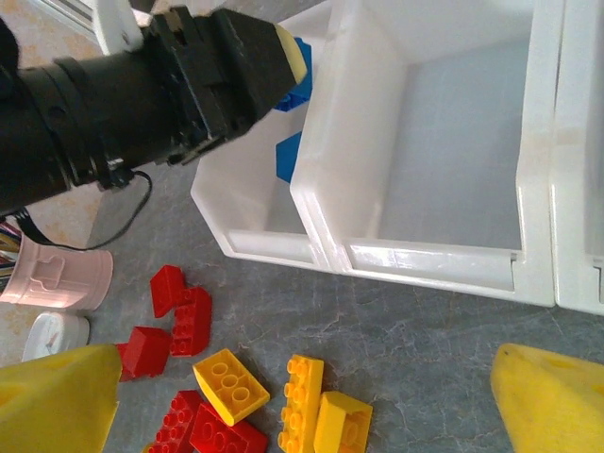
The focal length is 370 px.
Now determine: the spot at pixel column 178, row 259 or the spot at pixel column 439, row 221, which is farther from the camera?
I think the spot at pixel column 178, row 259.

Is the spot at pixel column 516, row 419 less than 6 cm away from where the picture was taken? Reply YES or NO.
NO

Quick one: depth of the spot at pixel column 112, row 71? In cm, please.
The camera is 17.0 cm from the spot at pixel column 112, row 71.

